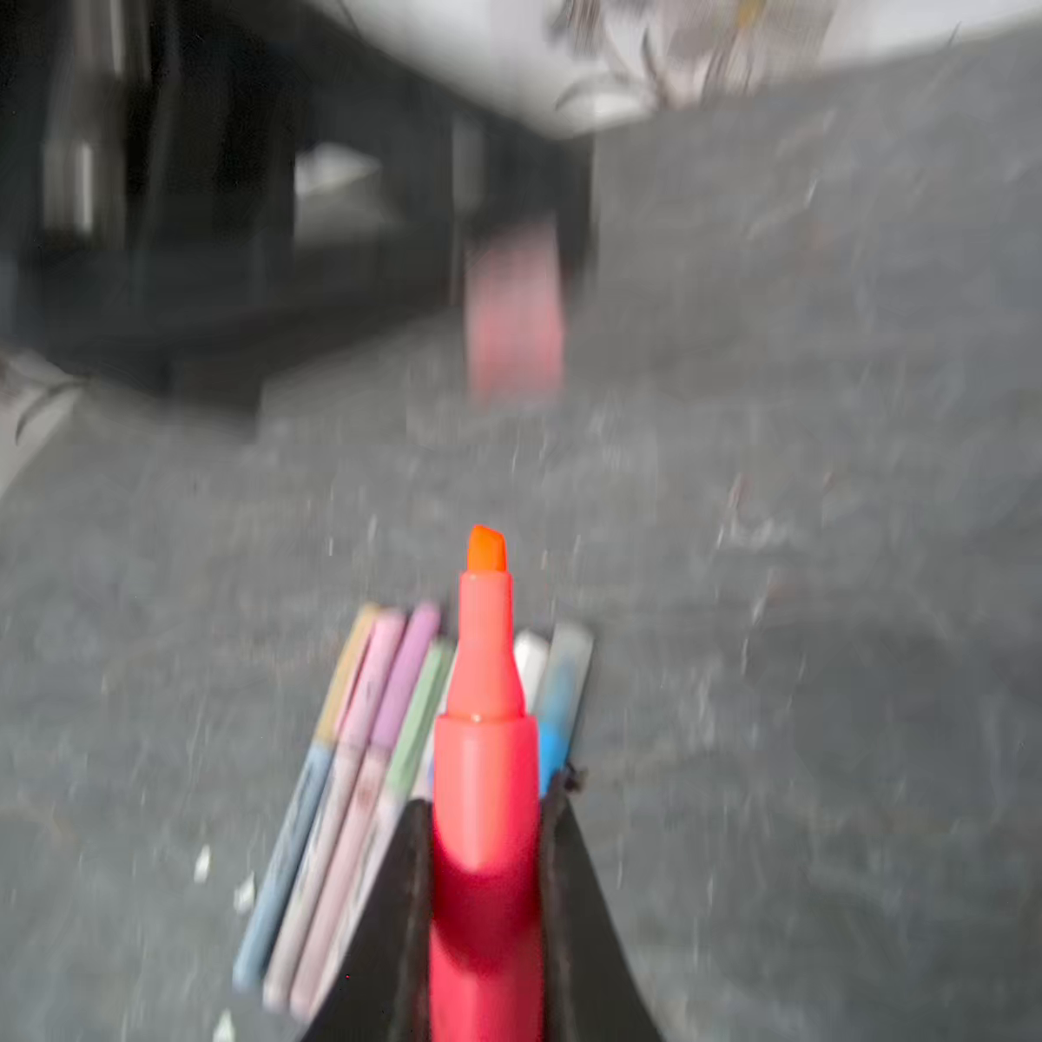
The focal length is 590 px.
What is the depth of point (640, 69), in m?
0.436
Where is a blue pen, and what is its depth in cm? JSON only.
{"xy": [308, 790], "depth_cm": 24.9}
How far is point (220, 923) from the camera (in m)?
0.245
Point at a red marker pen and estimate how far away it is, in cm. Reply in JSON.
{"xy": [488, 927], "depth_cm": 7.1}
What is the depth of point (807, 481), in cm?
23.6
